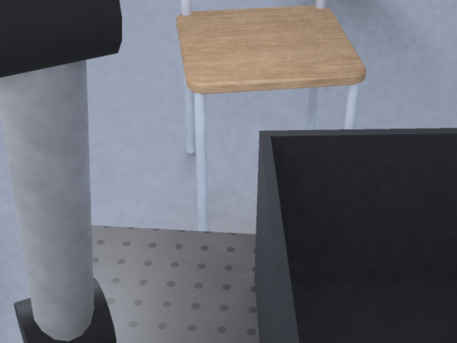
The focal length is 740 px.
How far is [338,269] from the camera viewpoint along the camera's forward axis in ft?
2.943

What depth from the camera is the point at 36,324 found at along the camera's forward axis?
0.678 meters

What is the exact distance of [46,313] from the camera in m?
0.645

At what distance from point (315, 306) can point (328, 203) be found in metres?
0.132

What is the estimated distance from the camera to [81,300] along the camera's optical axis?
641 millimetres

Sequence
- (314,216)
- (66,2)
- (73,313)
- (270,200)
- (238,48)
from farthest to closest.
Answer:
(238,48) → (314,216) → (270,200) → (73,313) → (66,2)

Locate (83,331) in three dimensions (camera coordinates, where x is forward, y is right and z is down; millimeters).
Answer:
(688, -135, 149)

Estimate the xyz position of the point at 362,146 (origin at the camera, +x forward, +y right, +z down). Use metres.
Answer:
(0.792, 0.144, -0.026)

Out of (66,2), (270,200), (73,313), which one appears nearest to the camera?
(66,2)

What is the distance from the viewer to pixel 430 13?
3.160 meters

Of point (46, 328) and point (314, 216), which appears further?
point (314, 216)

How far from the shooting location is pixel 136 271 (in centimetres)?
92.9

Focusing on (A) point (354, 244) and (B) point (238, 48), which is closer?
(A) point (354, 244)

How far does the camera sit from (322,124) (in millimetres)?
2442

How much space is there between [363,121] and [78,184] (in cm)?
202.6

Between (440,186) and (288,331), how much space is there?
1.128ft

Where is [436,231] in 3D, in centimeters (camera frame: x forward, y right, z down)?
(86.6, 24.4, 7.1)

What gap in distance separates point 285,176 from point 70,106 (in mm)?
393

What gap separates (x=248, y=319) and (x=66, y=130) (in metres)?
0.462

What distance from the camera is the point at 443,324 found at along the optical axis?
856 mm

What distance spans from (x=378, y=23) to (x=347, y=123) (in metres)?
1.350

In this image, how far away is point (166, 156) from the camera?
229.2 cm
